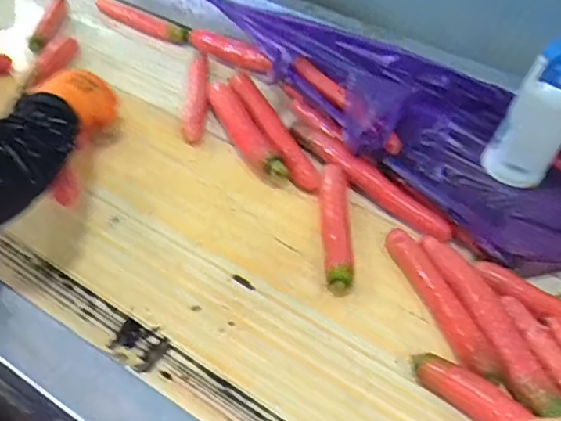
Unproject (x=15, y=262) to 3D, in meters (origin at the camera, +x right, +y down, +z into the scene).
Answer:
(-0.311, 0.061, 0.628)

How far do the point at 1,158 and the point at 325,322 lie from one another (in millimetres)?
381

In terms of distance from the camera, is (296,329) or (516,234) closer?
(296,329)

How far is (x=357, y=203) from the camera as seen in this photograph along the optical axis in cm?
79.3

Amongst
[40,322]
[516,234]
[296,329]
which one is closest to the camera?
[40,322]

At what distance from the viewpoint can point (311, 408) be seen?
548mm

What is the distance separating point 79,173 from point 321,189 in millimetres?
341

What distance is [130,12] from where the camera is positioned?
3.676 feet

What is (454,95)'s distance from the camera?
0.869 meters

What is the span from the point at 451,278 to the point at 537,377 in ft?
0.468

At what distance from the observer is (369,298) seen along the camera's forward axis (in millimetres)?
670

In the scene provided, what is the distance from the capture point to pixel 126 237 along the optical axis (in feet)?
2.250

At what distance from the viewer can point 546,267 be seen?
0.737m

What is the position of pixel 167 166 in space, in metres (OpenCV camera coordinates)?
(-0.168, -0.066, 0.805)

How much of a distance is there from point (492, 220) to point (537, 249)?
2.57 inches

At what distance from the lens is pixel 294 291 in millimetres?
655

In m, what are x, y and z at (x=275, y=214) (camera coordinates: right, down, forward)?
(-0.007, 0.006, 0.755)

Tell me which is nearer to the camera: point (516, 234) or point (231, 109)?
point (516, 234)

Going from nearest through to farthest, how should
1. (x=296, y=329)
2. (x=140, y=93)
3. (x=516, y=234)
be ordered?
(x=296, y=329) < (x=516, y=234) < (x=140, y=93)

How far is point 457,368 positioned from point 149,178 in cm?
47.0

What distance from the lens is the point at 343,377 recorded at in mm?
586

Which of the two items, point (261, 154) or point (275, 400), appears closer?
point (275, 400)

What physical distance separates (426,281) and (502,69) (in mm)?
379
